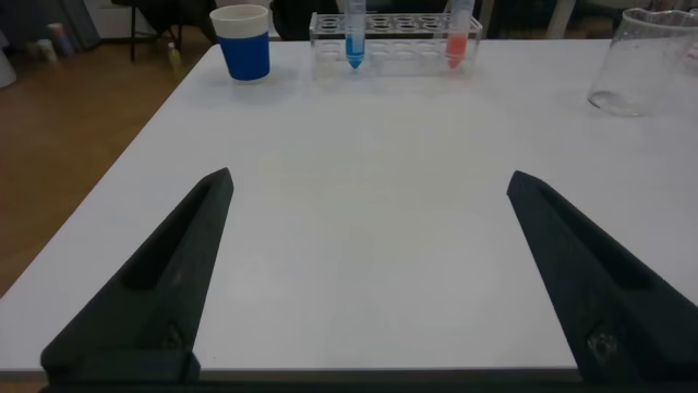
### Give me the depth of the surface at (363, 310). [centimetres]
Roughly 24.4 centimetres.

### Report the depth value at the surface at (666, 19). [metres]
Estimated at 0.395 metres.

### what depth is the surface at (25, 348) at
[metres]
The camera is 0.227 metres from the surface at (25, 348).

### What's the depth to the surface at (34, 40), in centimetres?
That's 253.0 centimetres.

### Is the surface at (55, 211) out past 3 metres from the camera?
no

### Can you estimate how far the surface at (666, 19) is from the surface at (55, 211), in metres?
Roughly 1.808 metres.

